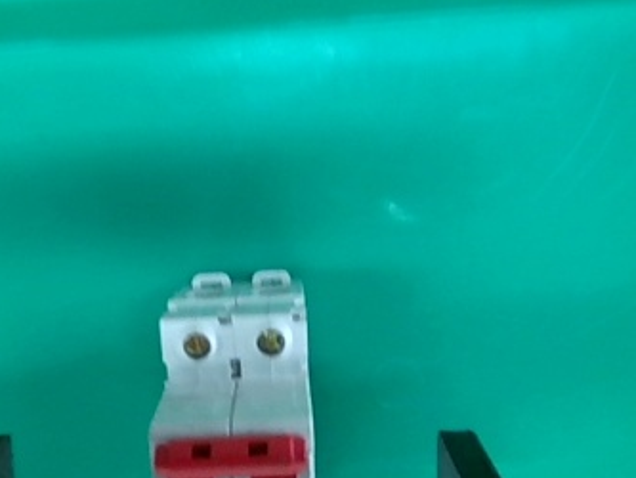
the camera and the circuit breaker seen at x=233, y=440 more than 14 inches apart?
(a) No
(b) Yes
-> a
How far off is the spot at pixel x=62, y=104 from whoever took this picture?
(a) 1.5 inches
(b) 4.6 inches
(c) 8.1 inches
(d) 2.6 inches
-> c
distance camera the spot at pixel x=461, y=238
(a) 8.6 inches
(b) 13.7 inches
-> a
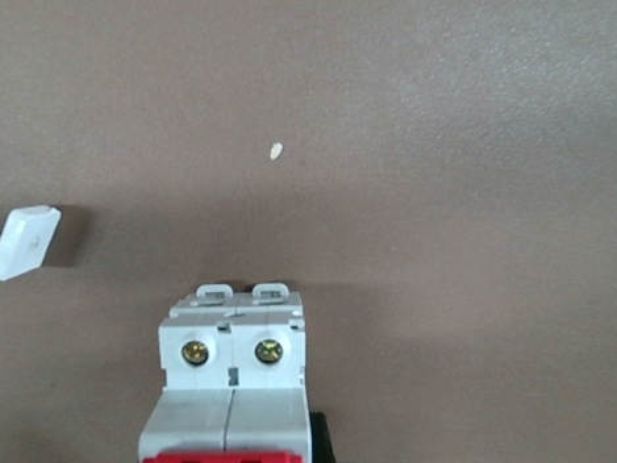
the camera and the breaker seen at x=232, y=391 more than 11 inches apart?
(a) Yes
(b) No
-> b
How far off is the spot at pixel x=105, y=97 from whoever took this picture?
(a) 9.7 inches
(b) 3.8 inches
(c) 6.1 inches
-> c
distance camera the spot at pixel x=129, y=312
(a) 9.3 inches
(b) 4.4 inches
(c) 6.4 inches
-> c
